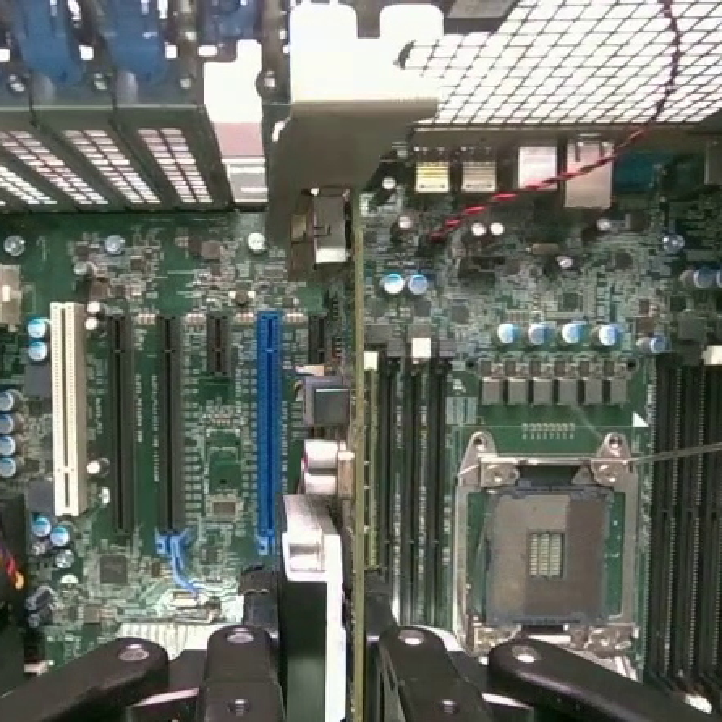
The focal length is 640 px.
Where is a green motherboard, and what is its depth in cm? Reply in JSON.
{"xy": [195, 306], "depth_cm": 26.5}
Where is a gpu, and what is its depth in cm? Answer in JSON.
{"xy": [318, 551], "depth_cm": 12.9}
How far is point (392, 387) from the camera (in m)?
0.260
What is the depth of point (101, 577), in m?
0.270
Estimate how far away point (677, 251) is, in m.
0.258
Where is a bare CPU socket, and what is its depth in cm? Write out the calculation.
Position in the image: (547, 544)
Endpoints: (547, 492), (547, 624)
Span in pixels = 624 - 492 = 132 px
Physical span ≈ 5.6 cm
Distance = focal length × physical span / span in pixels = 640 × 5.6 / 132 = 27.2 cm
